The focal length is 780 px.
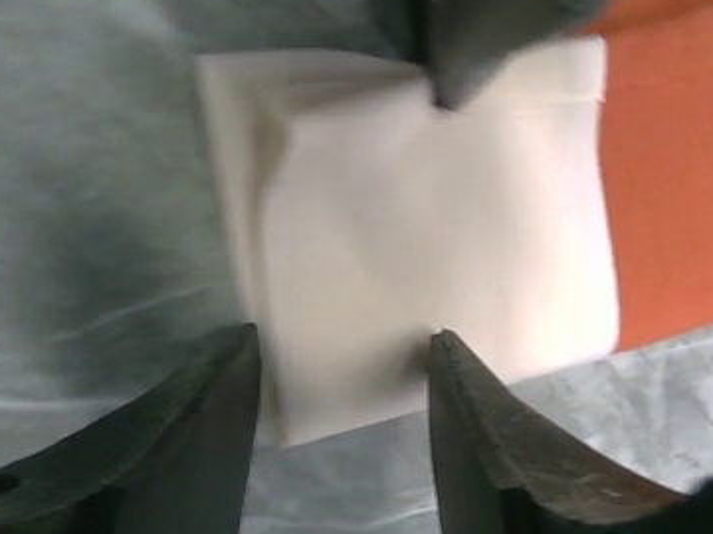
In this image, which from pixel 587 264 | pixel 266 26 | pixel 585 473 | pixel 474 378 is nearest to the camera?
pixel 585 473

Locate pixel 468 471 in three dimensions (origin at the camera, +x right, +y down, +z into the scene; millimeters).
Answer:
(13, 23, 88)

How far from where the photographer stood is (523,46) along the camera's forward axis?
0.314 ft

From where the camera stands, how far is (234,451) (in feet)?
0.405

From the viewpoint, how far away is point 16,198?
0.133m

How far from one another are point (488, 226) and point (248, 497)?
0.074 metres

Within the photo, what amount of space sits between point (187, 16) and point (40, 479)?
3.41 inches

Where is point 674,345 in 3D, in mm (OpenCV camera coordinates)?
(80, 20, 194)

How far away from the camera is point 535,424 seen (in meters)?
0.096

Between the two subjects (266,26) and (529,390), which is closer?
(266,26)

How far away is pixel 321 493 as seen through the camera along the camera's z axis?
0.550 ft

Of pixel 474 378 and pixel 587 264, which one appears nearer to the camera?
pixel 474 378

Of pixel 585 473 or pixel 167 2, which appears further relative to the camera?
pixel 167 2

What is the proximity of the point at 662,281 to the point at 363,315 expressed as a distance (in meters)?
0.068

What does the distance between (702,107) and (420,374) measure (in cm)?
8.4

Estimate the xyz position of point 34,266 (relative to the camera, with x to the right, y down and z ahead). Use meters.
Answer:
(-0.056, 0.000, 0.136)

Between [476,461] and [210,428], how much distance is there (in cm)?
3.9

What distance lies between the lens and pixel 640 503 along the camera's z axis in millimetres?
69

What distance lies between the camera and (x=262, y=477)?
16.2 cm

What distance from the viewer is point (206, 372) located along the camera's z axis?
116 mm

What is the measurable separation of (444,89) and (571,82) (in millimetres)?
29

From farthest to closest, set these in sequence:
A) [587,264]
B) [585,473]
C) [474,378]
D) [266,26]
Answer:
[587,264] > [266,26] > [474,378] > [585,473]

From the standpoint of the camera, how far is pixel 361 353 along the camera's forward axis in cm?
15.7
